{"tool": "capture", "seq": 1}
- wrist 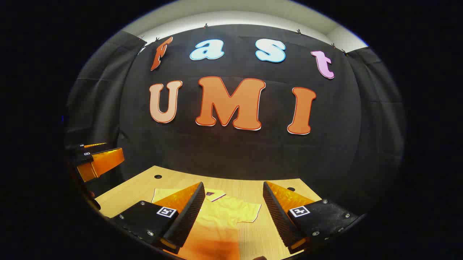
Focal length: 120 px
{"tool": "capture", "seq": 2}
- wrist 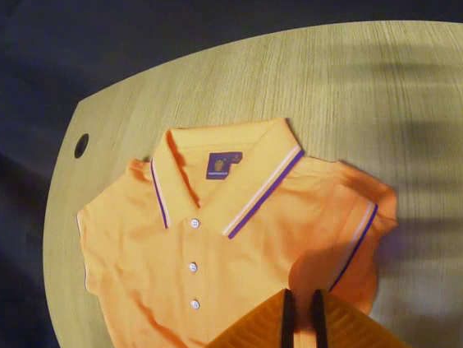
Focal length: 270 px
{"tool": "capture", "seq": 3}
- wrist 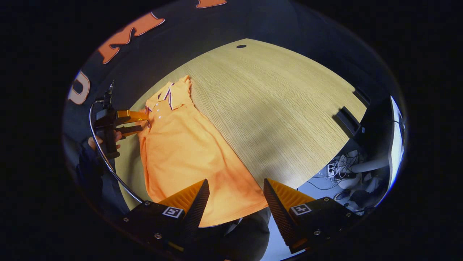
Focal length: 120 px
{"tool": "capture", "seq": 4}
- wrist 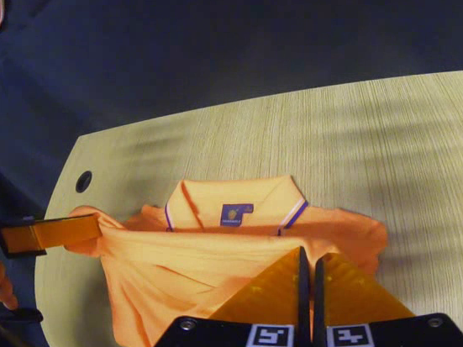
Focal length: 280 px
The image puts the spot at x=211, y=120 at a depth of 41.6 centimetres.
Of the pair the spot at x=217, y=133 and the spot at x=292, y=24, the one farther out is the spot at x=217, y=133.
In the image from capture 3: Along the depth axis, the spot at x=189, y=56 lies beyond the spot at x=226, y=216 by 29.3 centimetres.
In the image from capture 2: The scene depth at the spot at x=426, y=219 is 15.2 centimetres.
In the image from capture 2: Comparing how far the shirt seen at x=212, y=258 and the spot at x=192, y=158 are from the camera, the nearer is the shirt seen at x=212, y=258.
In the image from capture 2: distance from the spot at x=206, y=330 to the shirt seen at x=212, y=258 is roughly 8.1 centimetres
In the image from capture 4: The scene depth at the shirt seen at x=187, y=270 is 24.7 centimetres.
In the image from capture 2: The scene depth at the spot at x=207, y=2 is 24.5 centimetres.
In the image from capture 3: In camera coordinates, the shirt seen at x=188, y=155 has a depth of 24.8 centimetres.
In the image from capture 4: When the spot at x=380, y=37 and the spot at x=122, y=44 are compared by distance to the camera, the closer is the spot at x=380, y=37.
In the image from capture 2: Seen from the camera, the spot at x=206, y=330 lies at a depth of 20.5 centimetres.
